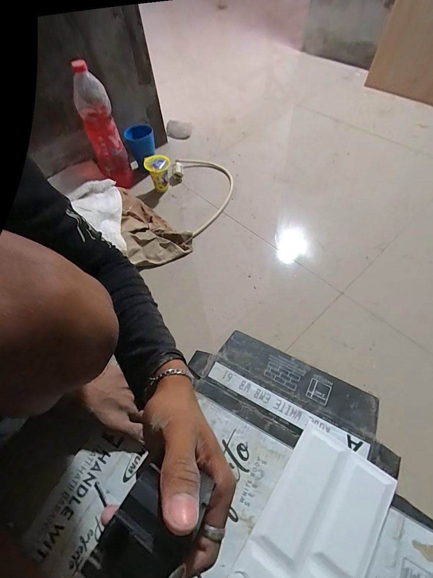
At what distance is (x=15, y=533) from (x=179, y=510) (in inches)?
18.41

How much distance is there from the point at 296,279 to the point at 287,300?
68 millimetres

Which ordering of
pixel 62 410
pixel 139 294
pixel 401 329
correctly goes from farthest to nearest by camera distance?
pixel 401 329
pixel 62 410
pixel 139 294

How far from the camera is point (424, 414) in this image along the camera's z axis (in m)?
0.494

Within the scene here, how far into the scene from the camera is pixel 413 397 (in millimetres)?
512

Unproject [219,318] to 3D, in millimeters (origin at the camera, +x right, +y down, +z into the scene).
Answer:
(7, 64, 631)

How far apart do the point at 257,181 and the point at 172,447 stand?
0.834 metres

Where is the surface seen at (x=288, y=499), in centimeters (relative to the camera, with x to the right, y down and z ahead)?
(11.2, 32.6, 44.6)

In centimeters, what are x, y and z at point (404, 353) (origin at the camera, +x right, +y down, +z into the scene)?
(36.5, 12.5, 55.9)

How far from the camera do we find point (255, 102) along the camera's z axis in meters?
1.054

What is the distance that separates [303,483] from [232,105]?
123.9cm

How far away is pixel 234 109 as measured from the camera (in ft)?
3.751

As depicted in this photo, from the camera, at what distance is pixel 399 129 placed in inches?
35.43

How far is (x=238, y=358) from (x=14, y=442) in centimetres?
41.6

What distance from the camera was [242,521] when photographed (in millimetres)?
437

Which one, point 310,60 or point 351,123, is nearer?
point 351,123

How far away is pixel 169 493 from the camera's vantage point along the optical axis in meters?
0.167

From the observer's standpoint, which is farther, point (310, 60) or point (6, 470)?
point (310, 60)

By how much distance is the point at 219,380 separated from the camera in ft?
1.819

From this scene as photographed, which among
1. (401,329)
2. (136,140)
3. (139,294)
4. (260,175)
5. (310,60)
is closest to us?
(139,294)

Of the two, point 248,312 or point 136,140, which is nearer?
point 248,312

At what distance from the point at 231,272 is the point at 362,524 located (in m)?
0.509

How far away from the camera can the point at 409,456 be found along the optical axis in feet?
1.521
